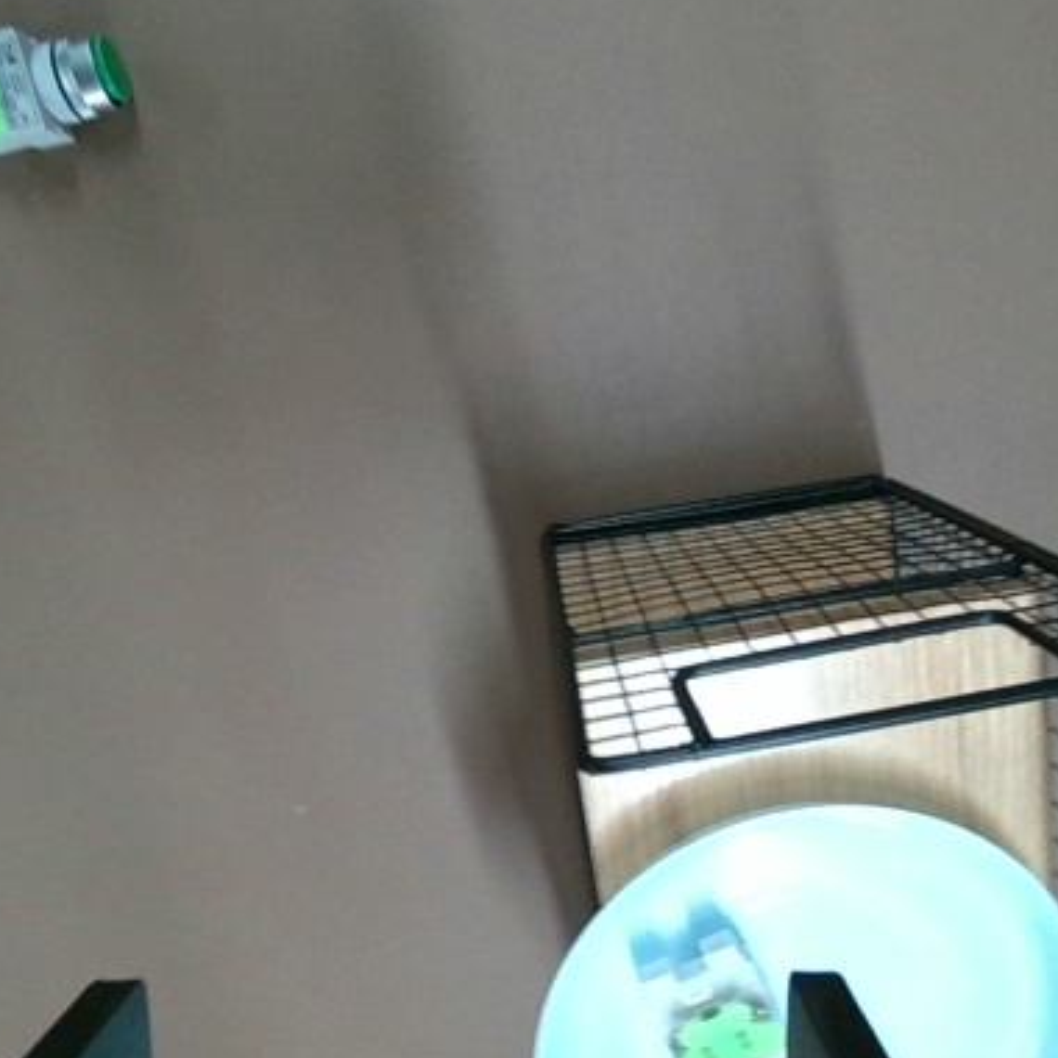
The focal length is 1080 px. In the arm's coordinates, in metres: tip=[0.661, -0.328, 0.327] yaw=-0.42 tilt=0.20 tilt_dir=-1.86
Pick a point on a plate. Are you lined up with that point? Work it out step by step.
Plate: at (953, 970)
Going straight down, the gripper lands at: (499, 516)
Gap right in the image: about 0.154 m
Gap up in the image: about -0.126 m
Image right, in the arm's axes = (cos(yaw), sin(yaw)) = (cos(-0.42), sin(-0.42)) = (0.913, -0.408)
Image up, in the arm's axes = (-sin(yaw), cos(yaw)) = (0.408, 0.913)
Move = gap right * image right + gap up * image up = 0.154 * (0.913, -0.408) + (-0.126) * (0.408, 0.913) = (0.089, -0.178) m
Target = tip + move = (0.661, -0.328) + (0.089, -0.178) = (0.750, -0.506) m
Length of the move = sqrt(0.089^2 + (-0.178)^2) = 0.199 m
Lined up (within 0.02 m)? 0.199 >= 0.02, so no
